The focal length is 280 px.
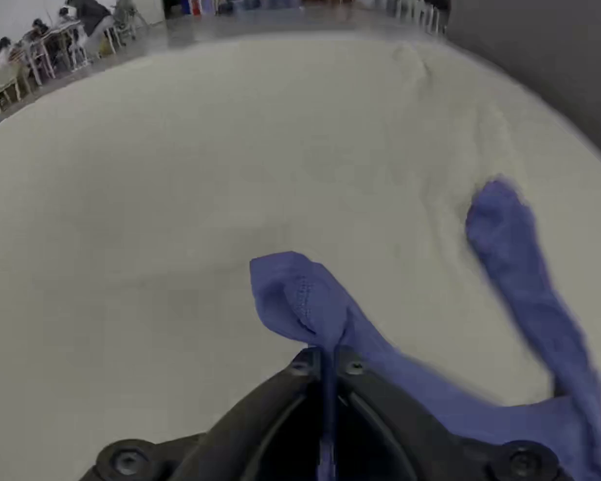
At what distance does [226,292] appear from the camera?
23.2 centimetres

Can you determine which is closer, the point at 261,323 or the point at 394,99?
the point at 261,323

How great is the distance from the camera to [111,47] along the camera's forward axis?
2772 millimetres

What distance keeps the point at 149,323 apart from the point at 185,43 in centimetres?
386.0

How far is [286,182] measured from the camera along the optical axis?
0.310 meters

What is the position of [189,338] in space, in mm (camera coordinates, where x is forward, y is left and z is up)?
(207, 91, -79)

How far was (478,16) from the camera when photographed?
2.045 ft

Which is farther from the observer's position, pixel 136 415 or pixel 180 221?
pixel 180 221

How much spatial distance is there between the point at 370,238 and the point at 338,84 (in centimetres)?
37.3

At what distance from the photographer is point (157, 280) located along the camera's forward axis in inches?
9.34

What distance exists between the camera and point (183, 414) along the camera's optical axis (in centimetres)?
17.1

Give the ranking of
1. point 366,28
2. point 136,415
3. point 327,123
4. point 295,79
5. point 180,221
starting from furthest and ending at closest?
point 366,28 > point 295,79 > point 327,123 > point 180,221 > point 136,415

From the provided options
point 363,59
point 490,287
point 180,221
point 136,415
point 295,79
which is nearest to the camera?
point 136,415

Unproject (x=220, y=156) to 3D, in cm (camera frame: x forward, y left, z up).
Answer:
(34.1, 10.5, 10.8)

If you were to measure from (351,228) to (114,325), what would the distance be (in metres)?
0.244

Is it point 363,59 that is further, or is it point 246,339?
point 363,59

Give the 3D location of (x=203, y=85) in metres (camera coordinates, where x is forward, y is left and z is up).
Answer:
(0.497, 0.208, 0.318)

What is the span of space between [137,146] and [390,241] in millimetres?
386

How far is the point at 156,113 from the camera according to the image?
43.3cm

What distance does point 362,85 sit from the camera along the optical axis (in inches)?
18.86

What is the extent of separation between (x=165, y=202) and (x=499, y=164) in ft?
1.528

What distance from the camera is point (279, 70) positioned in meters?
0.532

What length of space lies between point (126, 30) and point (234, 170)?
5112 millimetres
